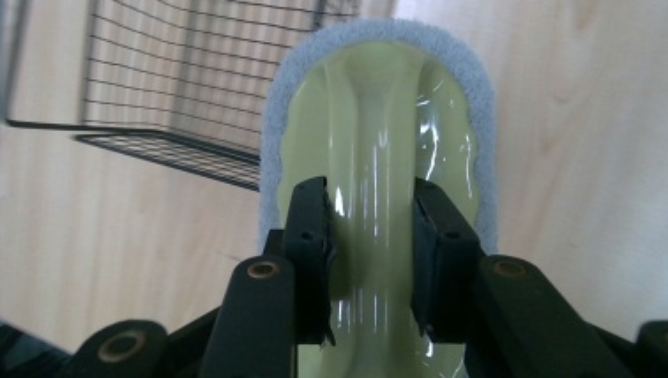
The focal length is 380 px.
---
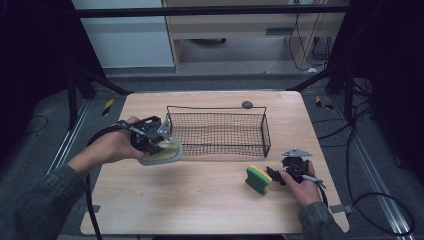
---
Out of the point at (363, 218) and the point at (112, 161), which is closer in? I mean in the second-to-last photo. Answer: The point at (363, 218)
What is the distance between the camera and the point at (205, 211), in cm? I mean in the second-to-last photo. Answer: 30.7 cm
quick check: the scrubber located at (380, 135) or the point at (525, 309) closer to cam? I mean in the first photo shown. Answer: The point at (525, 309)
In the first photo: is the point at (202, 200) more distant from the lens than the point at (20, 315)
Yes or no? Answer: No
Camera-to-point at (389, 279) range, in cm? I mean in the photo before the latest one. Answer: 8.8 cm
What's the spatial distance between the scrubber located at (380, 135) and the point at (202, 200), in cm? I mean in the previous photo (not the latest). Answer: 24.5 cm
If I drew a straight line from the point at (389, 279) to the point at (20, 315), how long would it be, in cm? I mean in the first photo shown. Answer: 46.9 cm
